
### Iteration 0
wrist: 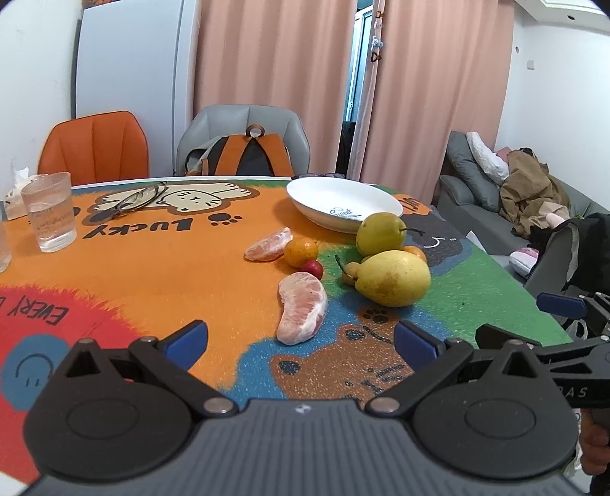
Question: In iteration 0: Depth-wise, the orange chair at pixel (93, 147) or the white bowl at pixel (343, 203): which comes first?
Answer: white bowl

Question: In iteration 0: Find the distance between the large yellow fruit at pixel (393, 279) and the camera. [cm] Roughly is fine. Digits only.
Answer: 26


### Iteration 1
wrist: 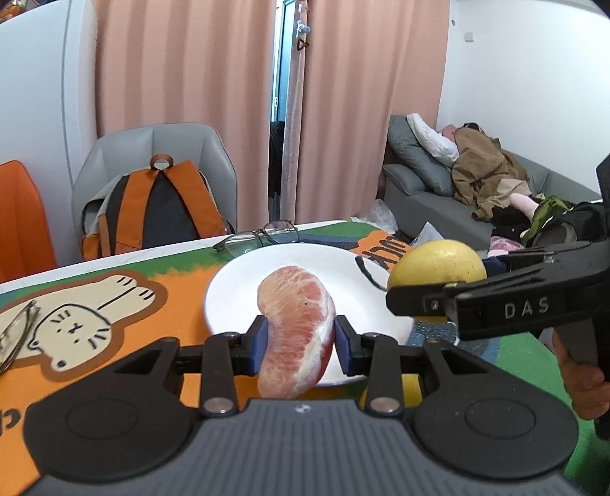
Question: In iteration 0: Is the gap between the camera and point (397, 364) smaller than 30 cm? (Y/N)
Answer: Y

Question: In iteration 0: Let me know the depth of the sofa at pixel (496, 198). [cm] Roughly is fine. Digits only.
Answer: 174


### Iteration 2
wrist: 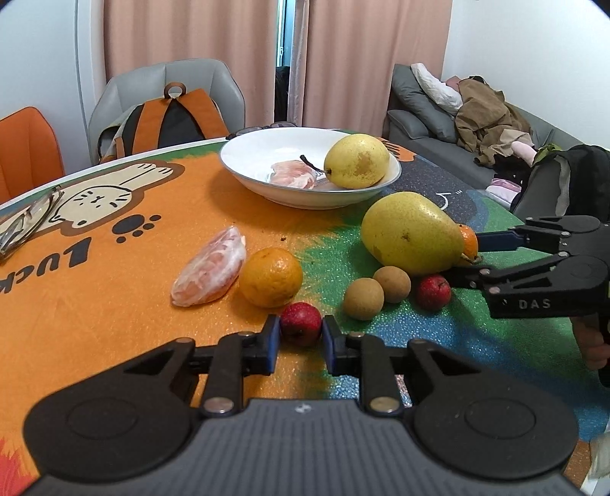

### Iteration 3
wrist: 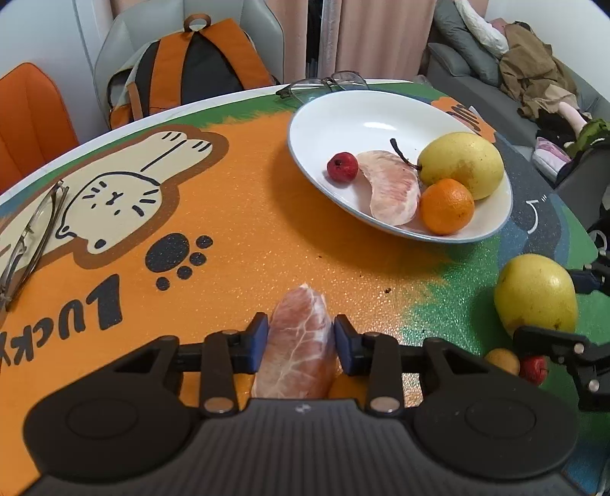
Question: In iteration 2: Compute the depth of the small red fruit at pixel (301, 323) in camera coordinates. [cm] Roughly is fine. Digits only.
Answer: 15

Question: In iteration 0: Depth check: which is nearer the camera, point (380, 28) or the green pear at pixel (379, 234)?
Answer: green pear at pixel (379, 234)

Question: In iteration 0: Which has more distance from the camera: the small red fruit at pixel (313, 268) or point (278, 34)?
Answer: point (278, 34)

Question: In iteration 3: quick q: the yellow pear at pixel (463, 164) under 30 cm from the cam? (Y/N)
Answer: Y

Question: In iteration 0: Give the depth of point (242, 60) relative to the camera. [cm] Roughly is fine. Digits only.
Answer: 131

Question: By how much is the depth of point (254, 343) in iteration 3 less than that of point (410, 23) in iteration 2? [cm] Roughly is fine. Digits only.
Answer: 135

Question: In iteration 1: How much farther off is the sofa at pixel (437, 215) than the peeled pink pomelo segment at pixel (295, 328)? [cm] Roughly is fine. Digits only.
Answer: 148

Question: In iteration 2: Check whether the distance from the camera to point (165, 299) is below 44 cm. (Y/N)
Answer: Y

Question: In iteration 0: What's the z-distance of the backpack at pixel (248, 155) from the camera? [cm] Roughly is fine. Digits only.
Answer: 86

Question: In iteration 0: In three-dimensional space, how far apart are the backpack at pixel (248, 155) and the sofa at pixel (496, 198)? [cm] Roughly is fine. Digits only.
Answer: 185

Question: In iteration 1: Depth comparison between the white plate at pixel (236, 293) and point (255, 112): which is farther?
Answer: point (255, 112)

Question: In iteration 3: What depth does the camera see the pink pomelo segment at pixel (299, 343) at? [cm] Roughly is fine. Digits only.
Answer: 13

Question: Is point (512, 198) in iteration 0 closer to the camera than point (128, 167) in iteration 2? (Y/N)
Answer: N

